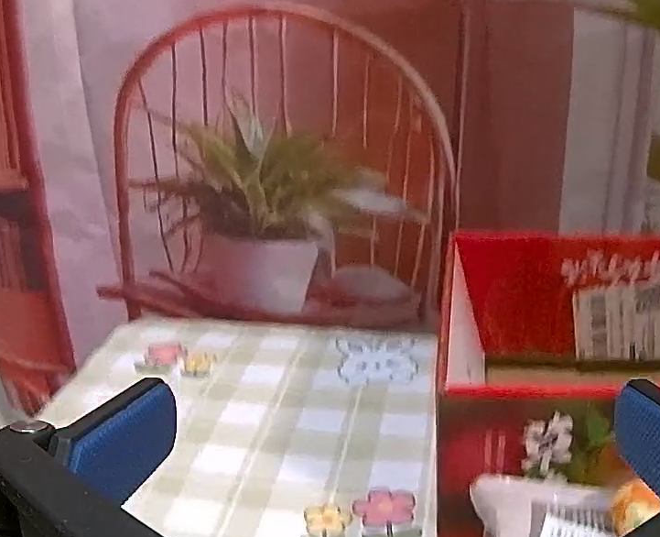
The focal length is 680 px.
which nearer the worktop at (260, 430) vs the surface at (394, 249): The worktop at (260, 430).
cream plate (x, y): No cream plate in this image.
distance from the surface at (33, 526) to the surface at (212, 323): 624 millimetres.
